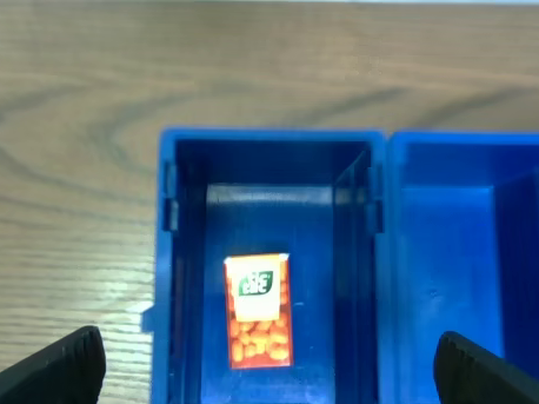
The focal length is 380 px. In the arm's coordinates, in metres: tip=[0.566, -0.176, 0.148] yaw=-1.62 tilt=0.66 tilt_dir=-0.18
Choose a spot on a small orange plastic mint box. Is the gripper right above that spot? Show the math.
Small orange plastic mint box: pixel (258, 282)
Going straight down, the gripper lands at: (253, 317)
Gap right in the picture ≈ 0.002 m
Gap up in the picture ≈ 0.019 m
Picture right, in the arm's axes = (cos(yaw), sin(yaw)) = (cos(-1.62), sin(-1.62)) = (-0.049, -0.999)
Picture up, in the arm's axes = (-sin(yaw), cos(yaw)) = (0.999, -0.049)
Move = gap right × picture right + gap up × picture up = 0.002 × (-0.049, -0.999) + 0.019 × (0.999, -0.049) = (0.019, -0.003) m
Target = tip + move = (0.566, -0.176) + (0.019, -0.003) = (0.585, -0.179) m
Length of the move = √(0.019² + (-0.003)²) = 0.019 m
Lined up (within 0.02 m)? 0.019 < 0.02, so yes
